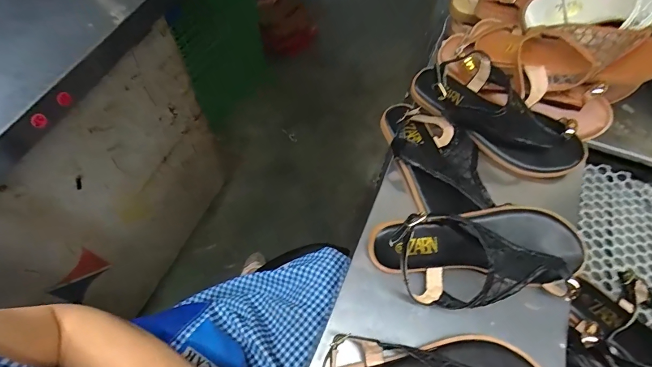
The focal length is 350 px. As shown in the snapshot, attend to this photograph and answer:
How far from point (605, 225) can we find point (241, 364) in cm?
52.5

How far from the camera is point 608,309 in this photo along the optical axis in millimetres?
399

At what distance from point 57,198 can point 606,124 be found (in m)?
0.867

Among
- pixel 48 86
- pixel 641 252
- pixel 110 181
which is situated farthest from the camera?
pixel 110 181

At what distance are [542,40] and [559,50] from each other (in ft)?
0.093

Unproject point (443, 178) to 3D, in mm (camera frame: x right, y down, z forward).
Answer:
(143, -6, 425)

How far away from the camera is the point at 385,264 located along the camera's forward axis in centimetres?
38.5

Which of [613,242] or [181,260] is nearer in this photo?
[613,242]

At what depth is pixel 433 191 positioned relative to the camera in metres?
0.435

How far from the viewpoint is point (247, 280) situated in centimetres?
58.5

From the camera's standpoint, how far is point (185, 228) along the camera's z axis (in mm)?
1027

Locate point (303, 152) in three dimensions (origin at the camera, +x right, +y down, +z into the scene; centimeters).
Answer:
(-8.9, -12.3, 140.1)

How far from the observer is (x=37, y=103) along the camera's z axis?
498 mm

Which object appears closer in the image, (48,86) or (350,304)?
(350,304)

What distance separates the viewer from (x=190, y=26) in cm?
108.7

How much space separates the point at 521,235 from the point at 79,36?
2.215 feet

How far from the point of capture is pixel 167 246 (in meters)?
0.967

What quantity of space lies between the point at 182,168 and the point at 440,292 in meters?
0.814

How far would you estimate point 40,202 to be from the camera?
595 millimetres

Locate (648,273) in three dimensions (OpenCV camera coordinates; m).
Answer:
(0.409, 0.114, 0.443)

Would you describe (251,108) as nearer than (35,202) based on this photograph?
No

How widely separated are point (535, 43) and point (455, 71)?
0.372ft

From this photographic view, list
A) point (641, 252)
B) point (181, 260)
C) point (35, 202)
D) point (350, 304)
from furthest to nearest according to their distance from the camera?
point (181, 260)
point (35, 202)
point (641, 252)
point (350, 304)
